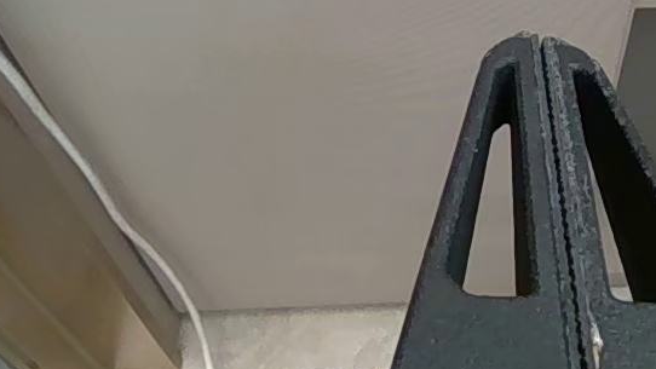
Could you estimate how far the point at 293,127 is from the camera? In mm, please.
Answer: The depth is 570 millimetres.
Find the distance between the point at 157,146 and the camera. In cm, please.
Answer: The depth is 58.0 centimetres.
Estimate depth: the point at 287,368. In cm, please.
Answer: 87.8 centimetres, roughly.
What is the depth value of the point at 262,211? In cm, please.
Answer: Its depth is about 66.3 centimetres.
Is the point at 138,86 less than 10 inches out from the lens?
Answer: no
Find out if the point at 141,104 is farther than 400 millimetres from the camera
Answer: yes
